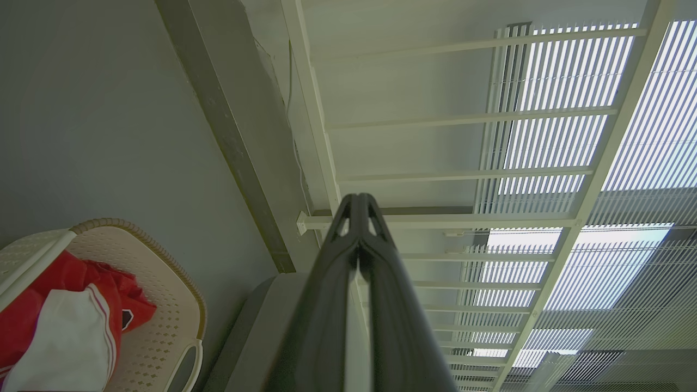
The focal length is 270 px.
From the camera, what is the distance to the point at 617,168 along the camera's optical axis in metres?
0.931

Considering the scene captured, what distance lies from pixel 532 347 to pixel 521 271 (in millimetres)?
851

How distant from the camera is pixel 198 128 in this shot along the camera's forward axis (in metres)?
0.643

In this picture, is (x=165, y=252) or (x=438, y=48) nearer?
(x=165, y=252)

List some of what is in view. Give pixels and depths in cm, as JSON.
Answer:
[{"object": "basket", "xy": [169, 305], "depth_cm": 45.2}]

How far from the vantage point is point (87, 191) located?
0.402m

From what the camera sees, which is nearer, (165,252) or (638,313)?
(165,252)

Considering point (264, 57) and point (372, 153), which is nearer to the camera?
point (264, 57)

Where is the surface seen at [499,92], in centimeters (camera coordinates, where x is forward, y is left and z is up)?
(80.1, -46.4, 29.1)

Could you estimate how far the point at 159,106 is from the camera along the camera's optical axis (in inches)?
21.25

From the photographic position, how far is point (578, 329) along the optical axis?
1.411 m

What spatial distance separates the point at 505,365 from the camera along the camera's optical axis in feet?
4.585

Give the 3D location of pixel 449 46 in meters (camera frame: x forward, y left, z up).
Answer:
(0.630, -0.246, 0.340)

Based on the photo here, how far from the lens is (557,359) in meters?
1.592

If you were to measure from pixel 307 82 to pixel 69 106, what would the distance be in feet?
1.600

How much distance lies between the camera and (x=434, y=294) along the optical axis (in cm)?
125.6

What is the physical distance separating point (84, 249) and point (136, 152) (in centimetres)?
20.3

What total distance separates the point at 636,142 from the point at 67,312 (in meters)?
1.517
